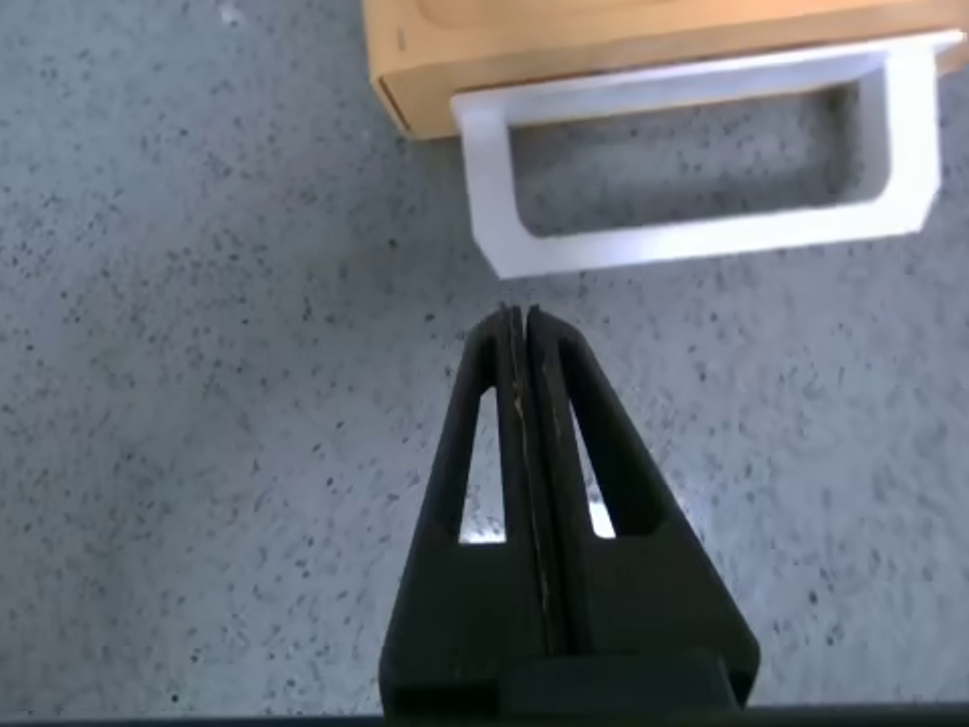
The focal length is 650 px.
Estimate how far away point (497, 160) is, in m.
0.206
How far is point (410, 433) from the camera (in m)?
0.258
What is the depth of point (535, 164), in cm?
24.8
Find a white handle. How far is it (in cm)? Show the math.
Pixel: (891, 67)
Edges: (469, 189), (937, 131)
Apparent size = sqrt((937 - 469)**2 + (189 - 131)**2) = 472 px
Actual size ~ 14.5 cm
Depth = focal length * actual size / apparent size = 650 * 14.5 / 472 = 20.0 cm
